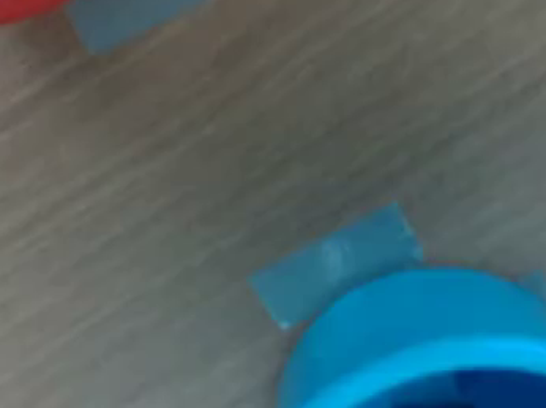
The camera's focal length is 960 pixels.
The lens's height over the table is 23.9 cm.
